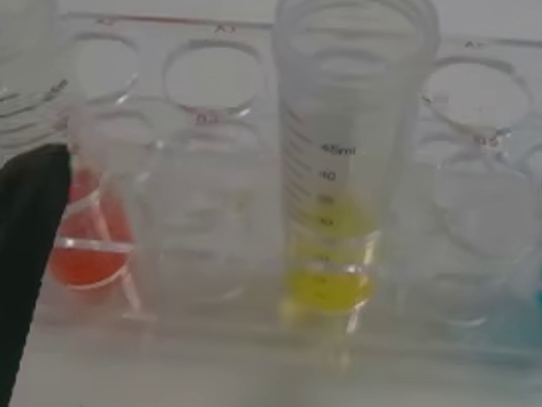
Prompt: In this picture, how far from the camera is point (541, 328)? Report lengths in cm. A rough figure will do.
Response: 20

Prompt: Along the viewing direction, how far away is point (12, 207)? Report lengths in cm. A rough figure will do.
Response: 10

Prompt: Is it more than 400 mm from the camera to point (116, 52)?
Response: no

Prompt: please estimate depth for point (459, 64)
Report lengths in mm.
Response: 286

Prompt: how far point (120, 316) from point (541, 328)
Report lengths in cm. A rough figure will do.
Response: 14

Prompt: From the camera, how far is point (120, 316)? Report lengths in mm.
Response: 213

